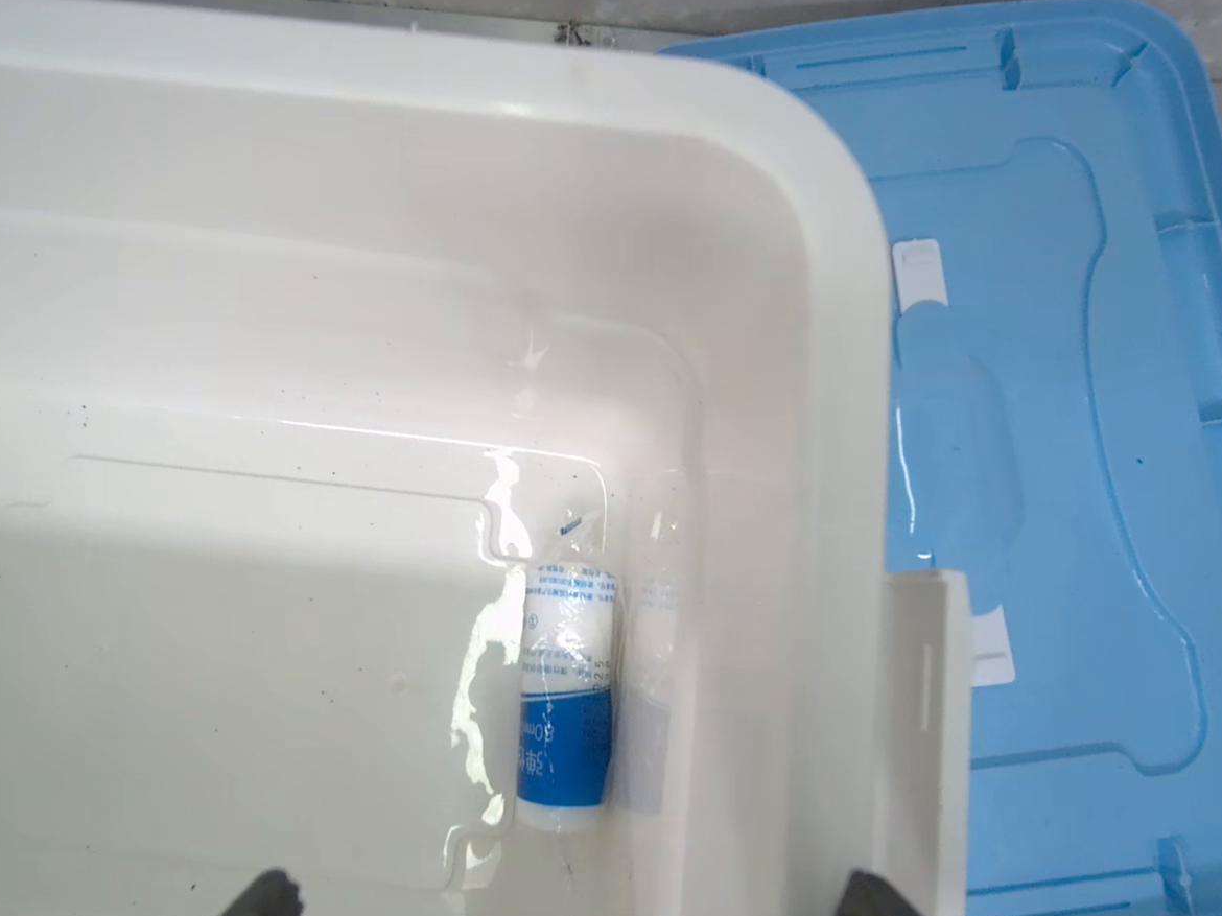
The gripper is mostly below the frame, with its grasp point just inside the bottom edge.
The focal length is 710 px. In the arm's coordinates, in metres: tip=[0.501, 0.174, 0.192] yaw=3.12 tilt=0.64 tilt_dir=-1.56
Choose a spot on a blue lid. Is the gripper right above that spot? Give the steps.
Blue lid: at (1098, 468)
Where the gripper would land: (565, 740)
Gap right in the image ≈ 0.210 m
Gap up in the image ≈ 0.092 m
Image right, in the arm's axes = (cos(yaw), sin(yaw)) = (cos(3.12), sin(3.12)) = (-1.000, 0.022)
Image up, in the arm's axes = (-sin(yaw), cos(yaw)) = (-0.022, -1.000)
Move = gap right · image right + gap up · image up = 0.210 · (-1.000, 0.022) + 0.092 · (-0.022, -1.000) = (-0.212, -0.087) m
Target = tip + move = (0.501, 0.174) + (-0.212, -0.087) = (0.289, 0.087) m
Length of the move = √((-0.212)² + (-0.087)²) = 0.229 m
Lined up (within 0.02 m)? 0.229 ≥ 0.02, so no
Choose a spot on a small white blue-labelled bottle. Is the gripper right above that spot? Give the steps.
Small white blue-labelled bottle: at (568, 599)
Where the gripper would land: (565, 740)
Gap right in the image ≈ 0.002 m
Gap up in the image ≈ 0.045 m
Image right, in the arm's axes = (cos(yaw), sin(yaw)) = (cos(3.12), sin(3.12)) = (-1.000, 0.022)
Image up, in the arm's axes = (-sin(yaw), cos(yaw)) = (-0.022, -1.000)
Move = gap right · image right + gap up · image up = 0.002 · (-1.000, 0.022) + 0.045 · (-0.022, -1.000) = (-0.003, -0.045) m
Target = tip + move = (0.501, 0.174) + (-0.003, -0.045) = (0.498, 0.129) m
Length of the move = √((-0.003)² + (-0.045)²) = 0.045 m
Lined up (within 0.02 m)? 0.045 ≥ 0.02, so no
